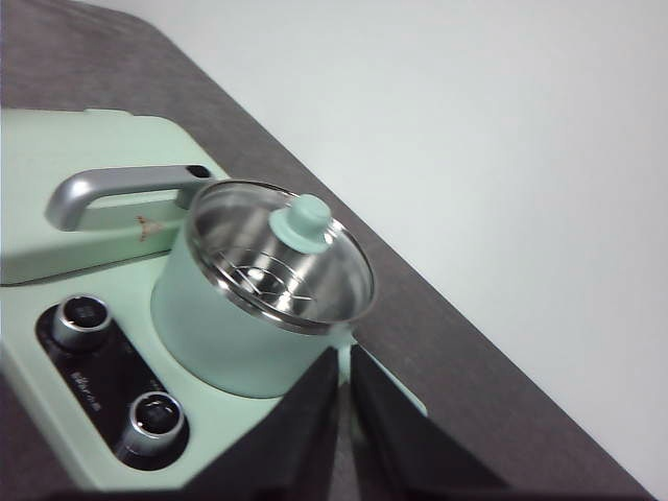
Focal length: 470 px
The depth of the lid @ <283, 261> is 423 millimetres.
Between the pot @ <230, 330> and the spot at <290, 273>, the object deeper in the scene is the spot at <290, 273>.
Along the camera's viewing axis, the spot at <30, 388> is 283 millimetres out.
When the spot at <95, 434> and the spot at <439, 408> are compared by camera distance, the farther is the spot at <439, 408>.
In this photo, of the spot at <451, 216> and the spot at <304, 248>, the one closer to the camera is the spot at <304, 248>.
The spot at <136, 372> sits 324 millimetres from the camera.
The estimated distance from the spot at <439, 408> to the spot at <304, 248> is 316 millimetres.
